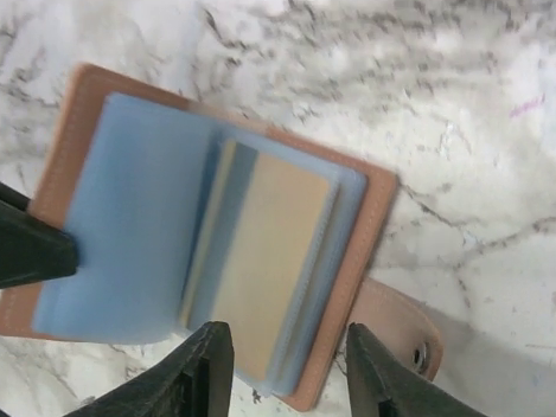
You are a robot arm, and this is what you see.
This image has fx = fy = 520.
How far the fingers are from the card holder near <144, 251>? Round it. Reply in plain English.
That's about 0.07 m.
